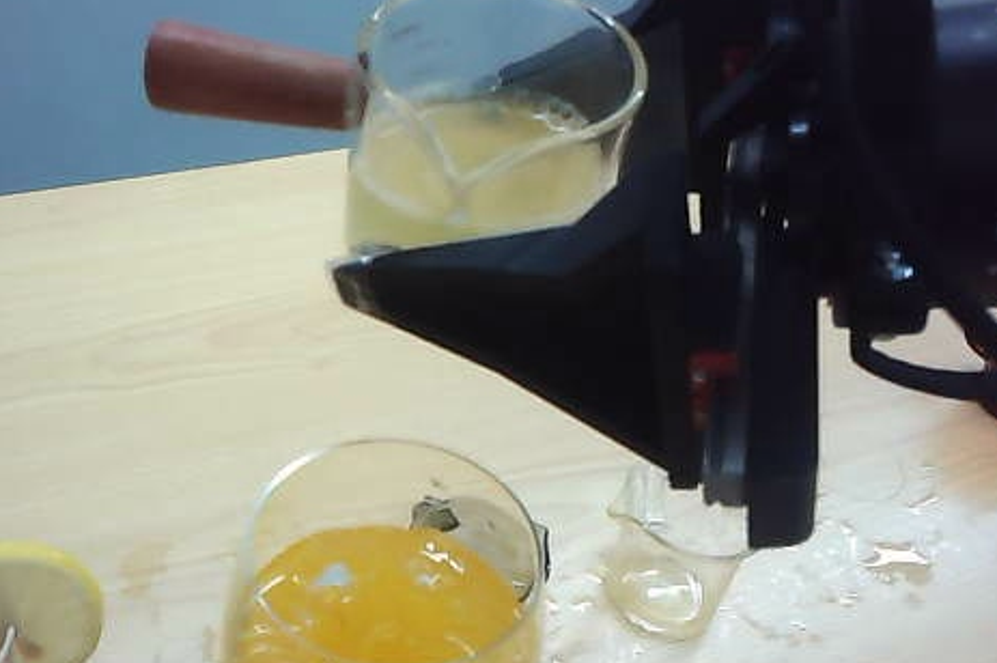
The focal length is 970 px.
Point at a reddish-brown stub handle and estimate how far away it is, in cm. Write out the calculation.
Location: (203, 72)
Endpoints: (145, 61), (363, 92)
Apparent span = sqrt((363 - 145)^2 + (92 - 61)^2) = 220 px
True span ≈ 4.9 cm
Depth = focal length * true span / apparent span = 970 * 4.9 / 220 = 21.6 cm
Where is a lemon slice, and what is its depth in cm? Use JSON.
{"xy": [22, 584], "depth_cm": 31.1}
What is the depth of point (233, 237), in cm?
64.8
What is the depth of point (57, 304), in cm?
58.5
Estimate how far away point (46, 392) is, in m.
0.528
